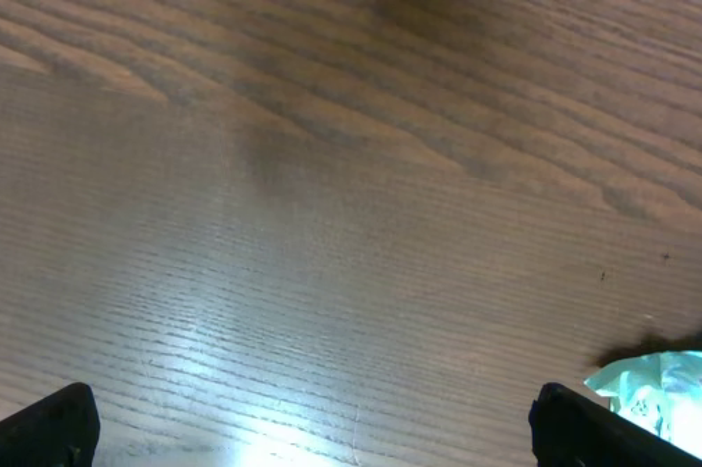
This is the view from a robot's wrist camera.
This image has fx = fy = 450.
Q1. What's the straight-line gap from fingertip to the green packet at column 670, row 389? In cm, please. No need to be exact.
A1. 24 cm

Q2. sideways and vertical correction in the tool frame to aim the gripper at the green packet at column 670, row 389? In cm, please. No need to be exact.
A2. right: 19 cm, down: 10 cm

